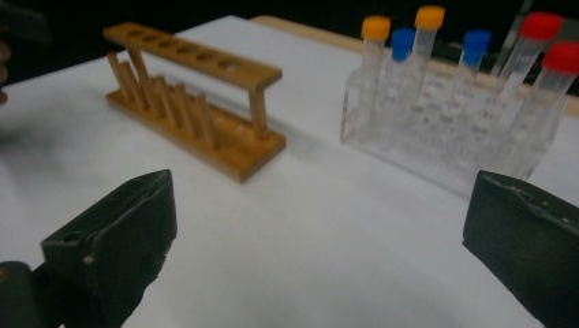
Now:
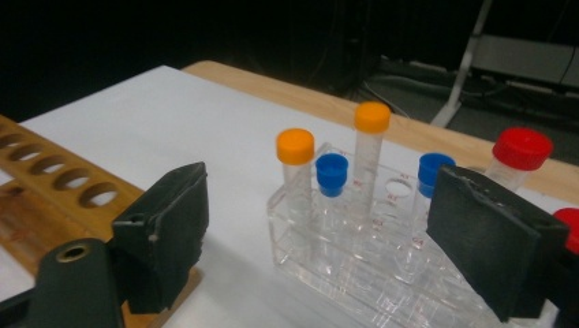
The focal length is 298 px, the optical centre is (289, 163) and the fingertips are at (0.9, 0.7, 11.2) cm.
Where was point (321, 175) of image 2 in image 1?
[395, 41]
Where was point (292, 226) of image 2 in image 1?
[363, 97]
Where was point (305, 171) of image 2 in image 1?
[380, 47]
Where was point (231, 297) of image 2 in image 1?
[309, 157]
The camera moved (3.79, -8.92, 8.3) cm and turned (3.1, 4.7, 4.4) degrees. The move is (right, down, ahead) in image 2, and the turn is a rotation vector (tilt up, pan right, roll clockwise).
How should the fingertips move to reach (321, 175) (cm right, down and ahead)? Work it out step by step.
Same point in image 1: (395, 41)
Lens distortion: small
Corrected for the turn = (395, 41) rotated by (-3.1, -4.7, -4.4) degrees = (358, 56)
Shift in y = 56 − 175 = -119 px
Pixels from centre = 56 − 163 = -107 px
Depth = (focal length × move down − pixels from centre × move ahead) / shift = (298 × (-8.92) − (-107) × 8.3) / (-119) = (-2658.16 − (-888.1)) / (-119) = -1770.06 / (-119) = 14.9 cm
Right of the camera = (x − centre x) × depth / focal length = (321 − 289) × 14.9 / 298 = 1.6 cm
Down from the camera = (y − centre y) × depth / focal length = (175 − 163) × 14.9 / 298 = 0.6 cm
From the fingertips = (right, down, depth) − fingertips = (1.6, 0.6, 14.9) − (0.9, 0.7, 11.2) = (0.7, -0.1, 3.7) cm
Between the fingers? no
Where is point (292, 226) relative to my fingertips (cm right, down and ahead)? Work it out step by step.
Same point in image 1: (363, 97)
Lens distortion: small
Corrected for the turn = (363, 97) rotated by (-3.1, -4.7, -4.4) degrees = (332, 110)
Shift in y = 110 − 226 = -116 px
Pixels from centre = 110 − 163 = -53 px
Depth = (focal length × move down − pixels from centre × move ahead) / shift = (298 × (-8.92) − (-53) × 8.3) / (-116) = (-2658.16 − (-439.9)) / (-116) = -2218.26 / (-116) = 19.1 cm
Right of the camera = (x − centre x) × depth / focal length = (292 − 289) × 19.1 / 298 = 0.2 cm
Down from the camera = (y − centre y) × depth / focal length = (226 − 163) × 19.1 / 298 = 4.0 cm
From the fingertips = (right, down, depth) − fingertips = (0.2, 4.0, 19.1) − (0.9, 0.7, 11.2) = (-0.7, 3.3, 7.9) cm
Between the fingers? no
